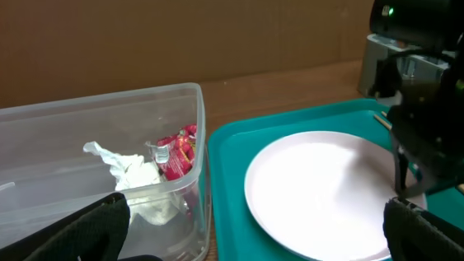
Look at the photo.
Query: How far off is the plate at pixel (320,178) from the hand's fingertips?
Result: 9.3 in
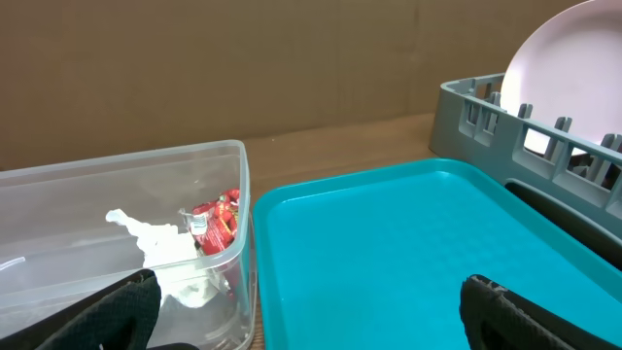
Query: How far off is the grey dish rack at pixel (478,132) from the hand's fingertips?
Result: 15.7 in
